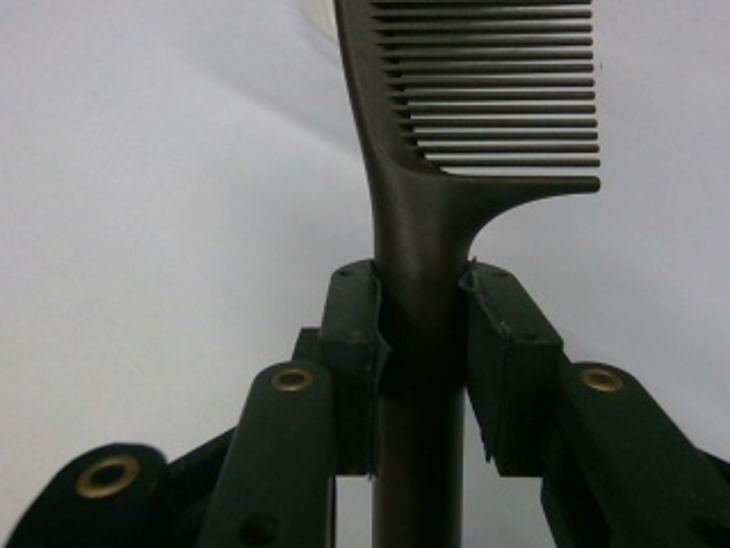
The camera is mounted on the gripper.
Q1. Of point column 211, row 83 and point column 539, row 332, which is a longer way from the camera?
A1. point column 211, row 83

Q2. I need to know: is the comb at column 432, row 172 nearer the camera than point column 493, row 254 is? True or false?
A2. true

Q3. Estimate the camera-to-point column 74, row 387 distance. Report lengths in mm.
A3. 178 mm

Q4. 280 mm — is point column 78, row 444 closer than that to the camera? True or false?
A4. true

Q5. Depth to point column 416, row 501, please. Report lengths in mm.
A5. 87 mm

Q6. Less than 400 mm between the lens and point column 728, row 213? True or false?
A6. true

